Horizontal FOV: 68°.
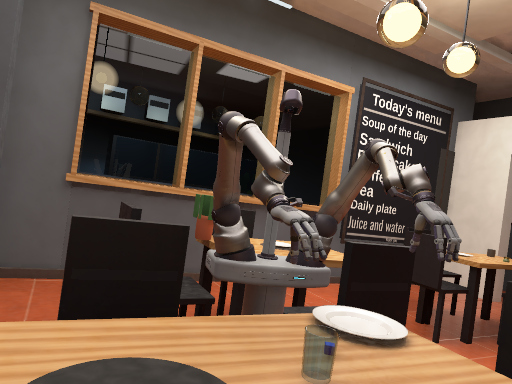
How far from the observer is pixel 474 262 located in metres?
3.355

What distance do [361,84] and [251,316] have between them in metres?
4.812

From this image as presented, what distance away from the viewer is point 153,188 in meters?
3.980

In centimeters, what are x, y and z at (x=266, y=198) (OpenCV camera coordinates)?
(2.9, 1.8, 104.1)

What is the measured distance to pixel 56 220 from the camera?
3.638m

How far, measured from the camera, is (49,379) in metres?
0.540

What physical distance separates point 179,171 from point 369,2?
8.857 ft

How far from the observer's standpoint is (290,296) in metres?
4.175

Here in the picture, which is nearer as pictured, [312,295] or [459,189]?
[312,295]

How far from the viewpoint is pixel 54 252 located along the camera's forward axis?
143.57 inches

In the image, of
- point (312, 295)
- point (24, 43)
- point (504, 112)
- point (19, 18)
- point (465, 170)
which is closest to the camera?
point (19, 18)

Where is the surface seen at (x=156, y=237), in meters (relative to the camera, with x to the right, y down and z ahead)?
(-0.358, 0.164, 1.359)

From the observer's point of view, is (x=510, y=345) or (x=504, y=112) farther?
(x=504, y=112)

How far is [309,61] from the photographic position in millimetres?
4840

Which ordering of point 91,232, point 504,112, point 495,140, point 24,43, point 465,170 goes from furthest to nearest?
1. point 504,112
2. point 465,170
3. point 495,140
4. point 24,43
5. point 91,232

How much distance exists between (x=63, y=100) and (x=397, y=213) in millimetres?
4642

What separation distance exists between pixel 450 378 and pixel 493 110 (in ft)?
25.182

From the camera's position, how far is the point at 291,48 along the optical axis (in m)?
4.708

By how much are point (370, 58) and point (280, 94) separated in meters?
1.627

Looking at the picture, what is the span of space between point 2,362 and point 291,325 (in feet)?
2.105

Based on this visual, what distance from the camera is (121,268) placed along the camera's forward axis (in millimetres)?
1310

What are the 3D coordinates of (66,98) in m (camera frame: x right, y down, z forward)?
(-1.814, -0.895, 3.616)
